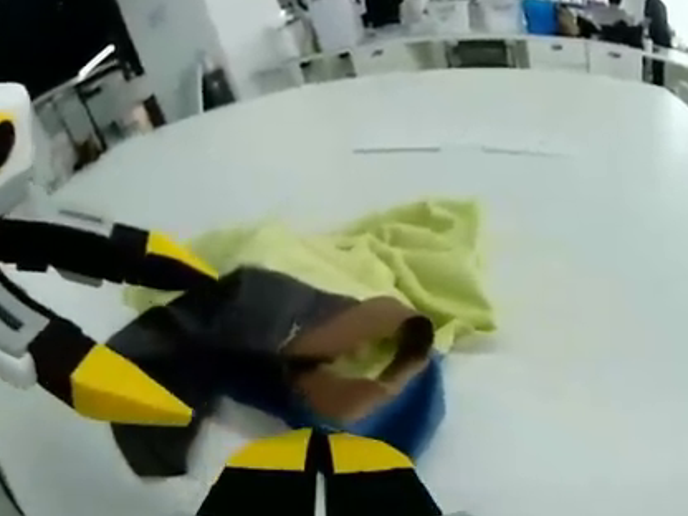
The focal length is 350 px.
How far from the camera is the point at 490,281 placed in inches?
9.44

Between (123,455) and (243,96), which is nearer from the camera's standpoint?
(123,455)

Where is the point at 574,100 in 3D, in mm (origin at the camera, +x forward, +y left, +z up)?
(522, -450, 309)

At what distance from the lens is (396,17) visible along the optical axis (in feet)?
11.902

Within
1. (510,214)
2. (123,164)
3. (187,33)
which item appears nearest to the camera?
(510,214)

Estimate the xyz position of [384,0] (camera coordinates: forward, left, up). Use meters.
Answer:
(3.493, -0.567, 3.200)

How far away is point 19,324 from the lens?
0.298 feet

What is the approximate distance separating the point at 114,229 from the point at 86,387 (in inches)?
3.74

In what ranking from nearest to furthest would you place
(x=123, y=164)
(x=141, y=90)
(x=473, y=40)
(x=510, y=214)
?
1. (x=510, y=214)
2. (x=123, y=164)
3. (x=473, y=40)
4. (x=141, y=90)

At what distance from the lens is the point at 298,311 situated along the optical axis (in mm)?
163

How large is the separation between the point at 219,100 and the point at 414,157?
8.603ft

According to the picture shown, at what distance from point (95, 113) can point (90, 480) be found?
326.10 inches

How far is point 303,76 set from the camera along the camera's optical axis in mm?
3148

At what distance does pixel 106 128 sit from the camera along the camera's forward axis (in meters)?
6.046

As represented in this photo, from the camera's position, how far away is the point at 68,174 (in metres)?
5.441

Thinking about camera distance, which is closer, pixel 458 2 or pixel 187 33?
pixel 458 2

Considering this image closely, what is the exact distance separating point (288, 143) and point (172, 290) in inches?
18.94

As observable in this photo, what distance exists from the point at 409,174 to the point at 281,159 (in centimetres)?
23.0

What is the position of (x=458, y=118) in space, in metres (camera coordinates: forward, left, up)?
(0.517, -0.188, 0.227)

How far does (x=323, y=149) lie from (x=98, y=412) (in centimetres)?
49.0

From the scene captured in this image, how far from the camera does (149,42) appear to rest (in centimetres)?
247.6

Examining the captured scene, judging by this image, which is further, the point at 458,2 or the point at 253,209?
the point at 458,2

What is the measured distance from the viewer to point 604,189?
0.292 metres
